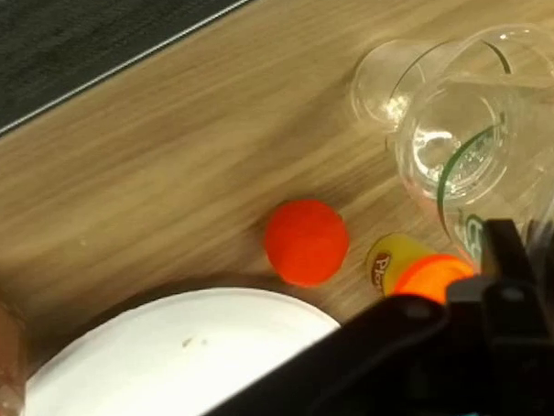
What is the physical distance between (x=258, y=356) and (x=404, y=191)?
0.416 ft

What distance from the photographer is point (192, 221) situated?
1.182 ft

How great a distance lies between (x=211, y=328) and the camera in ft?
1.252

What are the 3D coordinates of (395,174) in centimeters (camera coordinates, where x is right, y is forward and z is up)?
(6.9, 38.7, 1.9)

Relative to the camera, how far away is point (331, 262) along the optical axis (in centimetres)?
34.6

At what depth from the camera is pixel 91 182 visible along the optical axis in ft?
1.113

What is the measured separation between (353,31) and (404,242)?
0.124 m

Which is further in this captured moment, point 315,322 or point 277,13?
point 315,322

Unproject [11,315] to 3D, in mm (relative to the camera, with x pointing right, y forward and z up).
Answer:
(-116, 333, -48)

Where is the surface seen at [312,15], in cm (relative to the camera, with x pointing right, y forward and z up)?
(1.8, 34.0, 9.8)

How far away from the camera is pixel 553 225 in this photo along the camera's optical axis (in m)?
0.152

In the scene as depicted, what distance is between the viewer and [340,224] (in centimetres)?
35.0

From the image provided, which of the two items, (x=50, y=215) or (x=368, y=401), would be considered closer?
(x=368, y=401)

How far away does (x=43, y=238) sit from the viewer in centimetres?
34.2

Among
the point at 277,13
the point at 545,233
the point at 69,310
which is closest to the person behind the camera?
the point at 545,233

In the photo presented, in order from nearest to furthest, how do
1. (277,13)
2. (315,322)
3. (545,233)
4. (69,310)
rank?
(545,233) < (277,13) < (69,310) < (315,322)

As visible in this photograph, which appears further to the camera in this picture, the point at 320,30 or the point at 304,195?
the point at 304,195

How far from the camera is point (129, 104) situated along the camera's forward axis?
332 mm

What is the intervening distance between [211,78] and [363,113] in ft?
0.279

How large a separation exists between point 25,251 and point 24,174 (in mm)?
38

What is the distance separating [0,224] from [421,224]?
222 millimetres

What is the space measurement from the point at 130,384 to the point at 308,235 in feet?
0.414

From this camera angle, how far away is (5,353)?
30.0 centimetres
